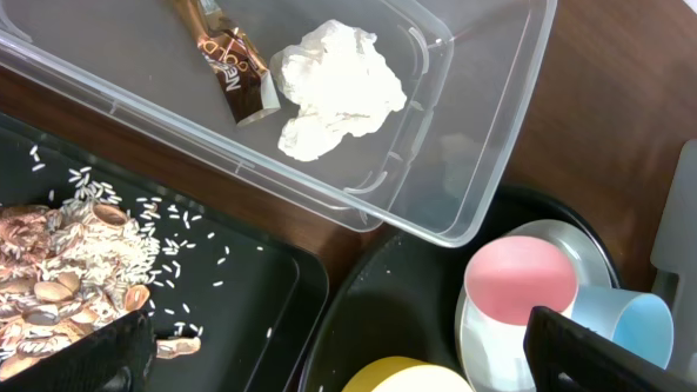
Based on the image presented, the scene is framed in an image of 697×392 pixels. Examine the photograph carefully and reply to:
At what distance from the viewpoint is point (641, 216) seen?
442 mm

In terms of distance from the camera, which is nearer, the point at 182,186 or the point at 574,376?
the point at 574,376

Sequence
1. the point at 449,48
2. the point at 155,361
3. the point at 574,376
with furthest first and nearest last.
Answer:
the point at 449,48, the point at 155,361, the point at 574,376

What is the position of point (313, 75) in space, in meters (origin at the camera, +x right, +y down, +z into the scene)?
(-0.023, -0.078, 0.246)

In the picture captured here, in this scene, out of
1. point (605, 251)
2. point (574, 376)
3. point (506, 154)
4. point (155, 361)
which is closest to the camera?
point (574, 376)

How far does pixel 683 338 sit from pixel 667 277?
69mm

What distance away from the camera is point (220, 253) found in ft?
0.872

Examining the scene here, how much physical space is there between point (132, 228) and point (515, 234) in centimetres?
31.2

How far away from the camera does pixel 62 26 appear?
229mm

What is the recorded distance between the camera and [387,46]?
12.27 inches

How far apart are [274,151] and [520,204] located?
0.230 meters

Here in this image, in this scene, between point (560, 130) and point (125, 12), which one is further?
point (560, 130)

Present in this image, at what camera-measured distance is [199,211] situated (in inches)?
10.20

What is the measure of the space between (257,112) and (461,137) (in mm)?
137

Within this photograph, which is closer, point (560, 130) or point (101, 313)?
point (101, 313)

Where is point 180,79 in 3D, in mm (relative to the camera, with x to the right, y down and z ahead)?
(-113, -78, 253)

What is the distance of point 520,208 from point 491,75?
15.0 centimetres

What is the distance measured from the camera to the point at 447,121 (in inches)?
11.44

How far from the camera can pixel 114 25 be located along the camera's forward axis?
23.9cm

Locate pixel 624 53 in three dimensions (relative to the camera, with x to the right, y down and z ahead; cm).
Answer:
(31.2, -16.0, 43.0)

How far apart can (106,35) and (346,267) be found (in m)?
0.230

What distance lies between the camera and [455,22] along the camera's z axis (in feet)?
1.022

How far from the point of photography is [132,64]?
243 millimetres
